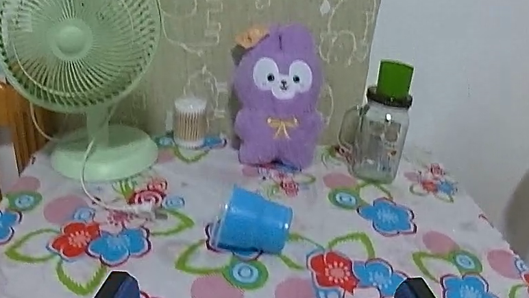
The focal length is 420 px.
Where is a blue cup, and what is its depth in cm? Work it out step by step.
Position in the image: (253, 220)
Endpoints: (218, 216), (289, 233)
Apparent size = sqrt((289 - 218)**2 + (233 - 216)**2) = 73 px
Actual size ~ 7.8 cm
Distance from the camera = focal length * actual size / apparent size = 420 * 7.8 / 73 = 44.9 cm
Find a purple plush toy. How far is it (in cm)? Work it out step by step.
Position in the image: (277, 107)
Endpoints: (278, 27), (278, 165)
Apparent size = 165 - 27 = 138 px
Actual size ~ 22.2 cm
Distance from the camera = focal length * actual size / apparent size = 420 * 22.2 / 138 = 67.6 cm
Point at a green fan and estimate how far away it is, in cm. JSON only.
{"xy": [78, 45], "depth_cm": 43.9}
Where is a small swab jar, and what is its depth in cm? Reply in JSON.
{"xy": [189, 122], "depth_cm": 67.9}
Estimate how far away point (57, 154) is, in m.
0.594
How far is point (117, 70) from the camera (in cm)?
48.2
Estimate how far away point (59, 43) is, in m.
0.431
